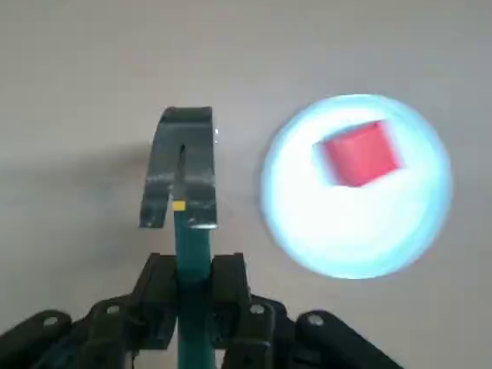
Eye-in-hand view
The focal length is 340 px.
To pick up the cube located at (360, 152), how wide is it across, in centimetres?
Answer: Looks like 6.0 cm.
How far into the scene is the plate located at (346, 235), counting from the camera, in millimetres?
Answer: Approximately 344 mm.
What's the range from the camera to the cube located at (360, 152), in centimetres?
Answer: It's about 30.0 cm away.
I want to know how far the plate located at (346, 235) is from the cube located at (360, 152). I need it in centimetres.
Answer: Best guess: 9.5 cm.
